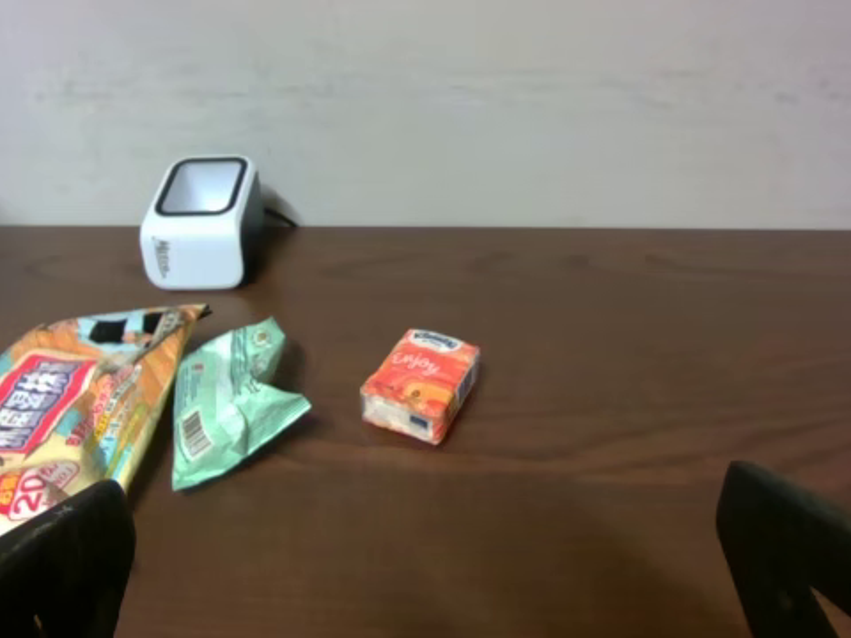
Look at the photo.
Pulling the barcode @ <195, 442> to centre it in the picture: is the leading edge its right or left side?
right

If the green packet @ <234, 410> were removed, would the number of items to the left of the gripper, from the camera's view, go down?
yes

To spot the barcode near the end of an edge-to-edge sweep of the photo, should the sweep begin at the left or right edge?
right

